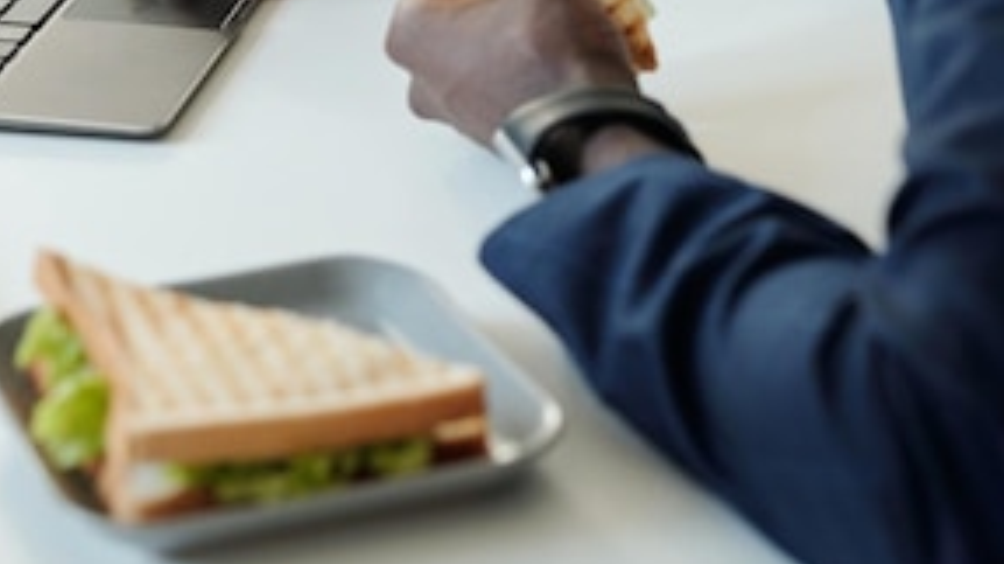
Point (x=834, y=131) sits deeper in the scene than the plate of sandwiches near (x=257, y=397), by 291 mm.
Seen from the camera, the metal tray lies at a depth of 1297 mm.
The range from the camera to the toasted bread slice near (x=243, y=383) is 1189 mm.
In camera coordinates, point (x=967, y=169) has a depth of 1144 mm.
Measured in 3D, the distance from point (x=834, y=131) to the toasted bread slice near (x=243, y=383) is 353 mm.
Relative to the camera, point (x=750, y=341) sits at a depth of 1195 mm.
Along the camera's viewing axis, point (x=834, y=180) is 1431 mm out.
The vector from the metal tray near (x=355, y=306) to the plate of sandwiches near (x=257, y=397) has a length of 118 mm.
